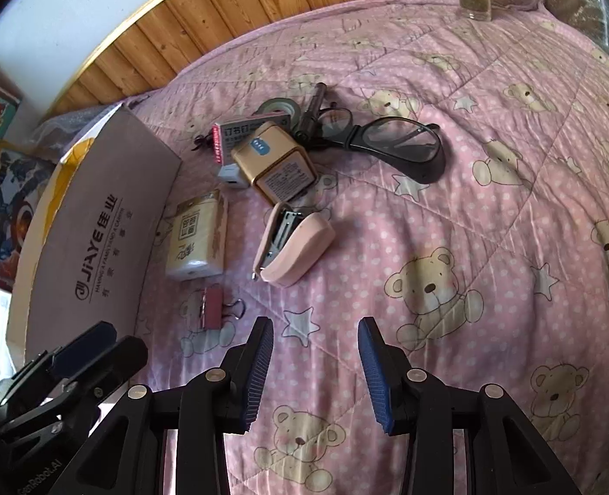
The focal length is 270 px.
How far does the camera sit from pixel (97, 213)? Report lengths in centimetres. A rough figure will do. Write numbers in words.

Twenty centimetres.

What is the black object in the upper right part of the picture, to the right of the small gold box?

It is a pair of black-framed glasses.

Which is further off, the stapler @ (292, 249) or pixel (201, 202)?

Pixel (201, 202).

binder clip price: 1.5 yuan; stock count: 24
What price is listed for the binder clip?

1.5 yuan

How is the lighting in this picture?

The scene is lit by soft, fairly dim light, with no harsh shadows.

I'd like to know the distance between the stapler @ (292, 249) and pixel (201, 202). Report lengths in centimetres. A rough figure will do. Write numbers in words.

Eleven centimetres.

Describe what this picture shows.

A black gripper with two blue-lined jaws reaches over a pink teddy-bear-patterned quilt holding a stapler, glasses, a binder clip, a tissue pack and small boxes, with a larger box at the left.

